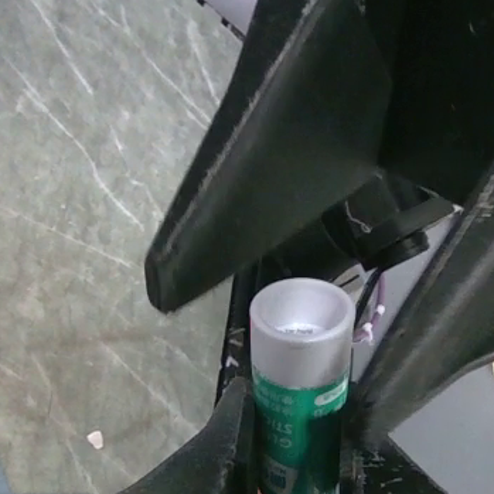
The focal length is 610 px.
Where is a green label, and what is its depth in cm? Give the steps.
Location: (297, 419)
Opposite edges: (261, 452), (339, 458)
Apparent size = sqrt((339 - 261)^2 + (458 - 452)^2) = 78 px
Physical size: about 1.3 cm
Depth = focal length * physical size / apparent size = 610 * 1.3 / 78 = 10.2 cm
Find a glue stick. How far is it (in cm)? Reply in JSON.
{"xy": [300, 310], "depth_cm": 10.9}
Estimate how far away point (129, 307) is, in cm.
38.3
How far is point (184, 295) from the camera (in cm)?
11.8
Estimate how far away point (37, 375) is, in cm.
32.3
